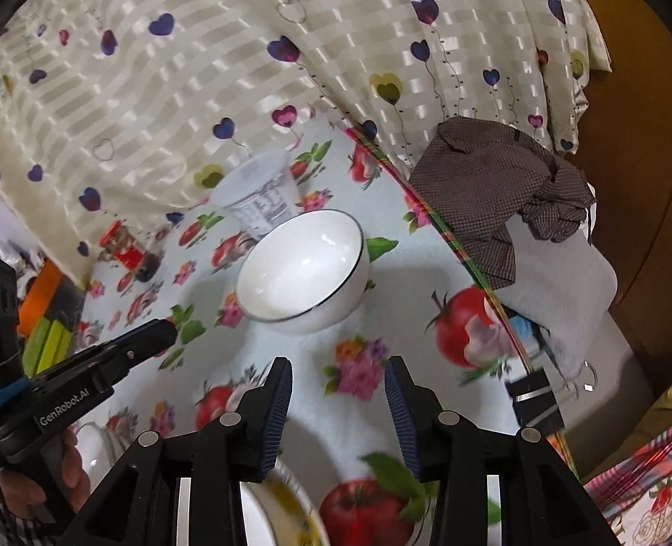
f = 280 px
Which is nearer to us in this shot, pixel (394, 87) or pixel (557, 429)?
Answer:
pixel (557, 429)
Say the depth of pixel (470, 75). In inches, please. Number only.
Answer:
18.8
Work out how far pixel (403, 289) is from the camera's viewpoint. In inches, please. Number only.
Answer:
9.6
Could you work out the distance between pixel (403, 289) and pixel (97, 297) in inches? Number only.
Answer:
28.6
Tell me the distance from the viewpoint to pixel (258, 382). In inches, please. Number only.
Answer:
9.5
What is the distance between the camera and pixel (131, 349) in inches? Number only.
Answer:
5.2
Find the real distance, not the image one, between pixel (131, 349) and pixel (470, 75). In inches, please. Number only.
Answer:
29.4
